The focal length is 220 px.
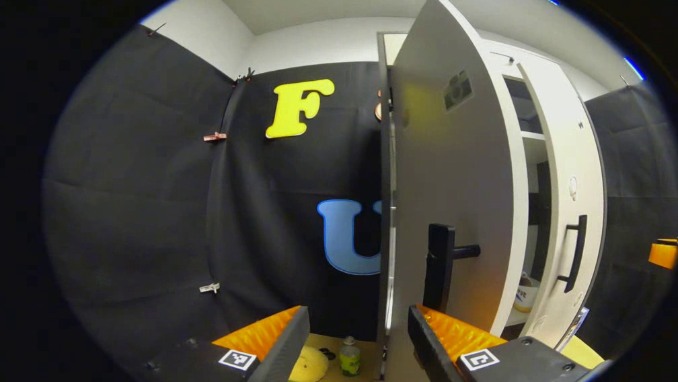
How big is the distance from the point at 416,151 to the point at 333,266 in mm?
664

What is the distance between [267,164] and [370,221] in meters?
0.506

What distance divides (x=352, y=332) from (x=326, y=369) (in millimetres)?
312

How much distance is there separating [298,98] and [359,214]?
65.3 centimetres

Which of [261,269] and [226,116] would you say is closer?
[261,269]

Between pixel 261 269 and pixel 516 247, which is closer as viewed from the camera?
pixel 516 247

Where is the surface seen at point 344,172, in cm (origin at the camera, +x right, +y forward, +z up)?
(1.9, 82.5, 8.3)

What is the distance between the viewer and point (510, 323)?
25.0cm

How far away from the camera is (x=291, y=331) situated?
0.098 meters

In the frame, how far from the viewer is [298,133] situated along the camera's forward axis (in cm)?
87.1

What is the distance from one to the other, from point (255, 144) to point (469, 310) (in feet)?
3.168

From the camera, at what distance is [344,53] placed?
3.032 ft

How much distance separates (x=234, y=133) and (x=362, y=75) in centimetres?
67.0

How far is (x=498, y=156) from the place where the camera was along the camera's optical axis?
0.389ft

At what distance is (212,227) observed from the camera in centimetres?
79.1

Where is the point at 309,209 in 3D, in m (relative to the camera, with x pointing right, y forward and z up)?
(-0.118, 0.831, -0.082)

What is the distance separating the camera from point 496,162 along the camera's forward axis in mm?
122

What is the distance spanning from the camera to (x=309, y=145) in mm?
861

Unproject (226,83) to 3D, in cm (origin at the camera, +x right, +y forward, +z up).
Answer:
(-62.2, 91.3, 67.0)

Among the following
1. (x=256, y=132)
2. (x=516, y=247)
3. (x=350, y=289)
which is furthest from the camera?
(x=256, y=132)

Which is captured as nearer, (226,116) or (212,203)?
(212,203)

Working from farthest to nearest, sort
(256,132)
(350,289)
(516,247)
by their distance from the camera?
(256,132)
(350,289)
(516,247)

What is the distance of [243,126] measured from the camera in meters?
0.910
